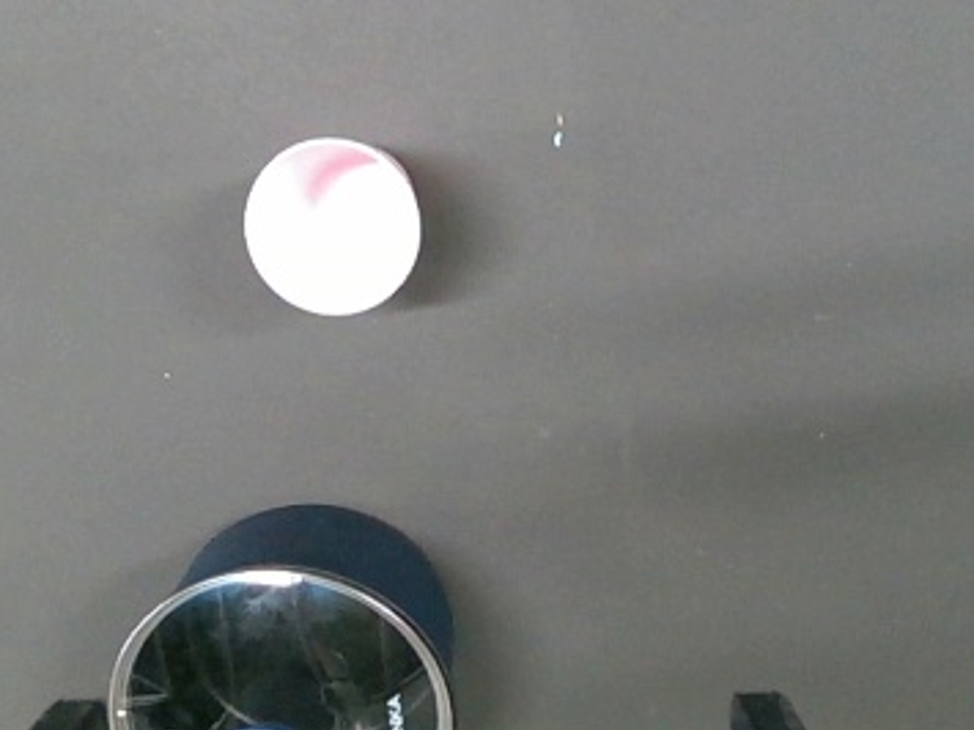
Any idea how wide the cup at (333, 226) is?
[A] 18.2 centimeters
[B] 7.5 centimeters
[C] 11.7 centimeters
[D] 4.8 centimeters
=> [B] 7.5 centimeters
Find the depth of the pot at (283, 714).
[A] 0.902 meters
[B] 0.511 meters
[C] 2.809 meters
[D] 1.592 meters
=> [B] 0.511 meters
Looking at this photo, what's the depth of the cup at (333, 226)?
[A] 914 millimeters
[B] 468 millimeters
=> [B] 468 millimeters
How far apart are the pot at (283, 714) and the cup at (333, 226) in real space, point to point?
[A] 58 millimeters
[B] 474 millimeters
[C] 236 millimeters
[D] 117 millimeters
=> [C] 236 millimeters
